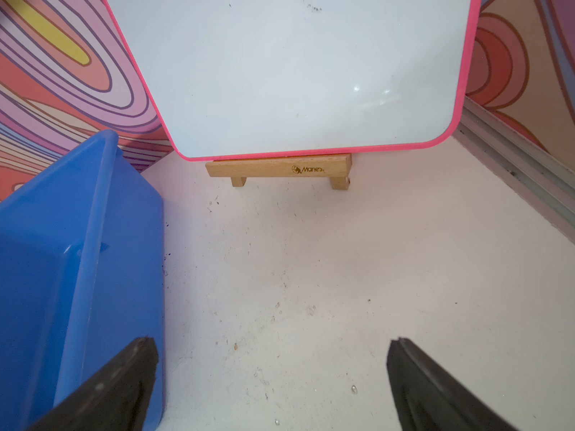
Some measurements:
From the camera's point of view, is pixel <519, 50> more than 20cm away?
yes
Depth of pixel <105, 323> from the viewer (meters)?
~0.224m
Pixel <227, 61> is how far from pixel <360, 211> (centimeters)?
~21.2cm
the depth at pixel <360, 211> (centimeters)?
~28.8cm
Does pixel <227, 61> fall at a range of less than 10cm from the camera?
no
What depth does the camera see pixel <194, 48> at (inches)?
~10.2in
